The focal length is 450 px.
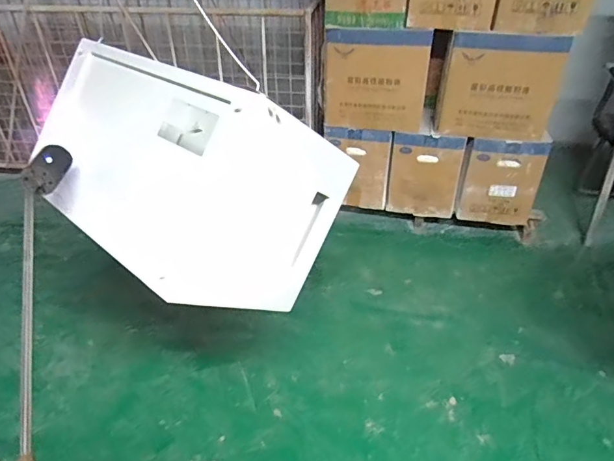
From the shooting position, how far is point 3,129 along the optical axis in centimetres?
225.1

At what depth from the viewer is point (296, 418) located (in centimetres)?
129.2

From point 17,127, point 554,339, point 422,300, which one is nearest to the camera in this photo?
point 554,339

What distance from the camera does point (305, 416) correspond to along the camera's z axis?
1.303m

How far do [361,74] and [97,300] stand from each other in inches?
51.02

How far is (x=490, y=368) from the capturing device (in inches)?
55.94

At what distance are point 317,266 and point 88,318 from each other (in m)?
0.855

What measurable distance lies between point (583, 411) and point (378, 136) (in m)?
1.129

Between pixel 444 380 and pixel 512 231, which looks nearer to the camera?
pixel 444 380

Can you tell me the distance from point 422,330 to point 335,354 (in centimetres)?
31.4

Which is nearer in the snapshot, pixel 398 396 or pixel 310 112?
pixel 398 396

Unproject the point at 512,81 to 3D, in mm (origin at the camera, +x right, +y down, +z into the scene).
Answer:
(716, -518, 1582)

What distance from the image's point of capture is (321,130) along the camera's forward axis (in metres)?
1.865

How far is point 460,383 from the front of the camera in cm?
138.2

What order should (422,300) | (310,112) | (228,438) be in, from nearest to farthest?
(228,438)
(422,300)
(310,112)

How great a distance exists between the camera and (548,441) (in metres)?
1.260

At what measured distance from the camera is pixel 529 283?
1.887m

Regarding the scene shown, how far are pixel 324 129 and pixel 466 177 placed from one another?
1.978ft

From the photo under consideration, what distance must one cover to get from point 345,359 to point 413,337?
24.9cm

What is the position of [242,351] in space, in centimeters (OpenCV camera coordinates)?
(-20.9, 39.5, 148.7)

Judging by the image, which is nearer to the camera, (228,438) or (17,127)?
(228,438)

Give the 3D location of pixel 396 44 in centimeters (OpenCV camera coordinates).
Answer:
(32.2, -66.9, 163.1)

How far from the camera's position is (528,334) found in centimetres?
148.7
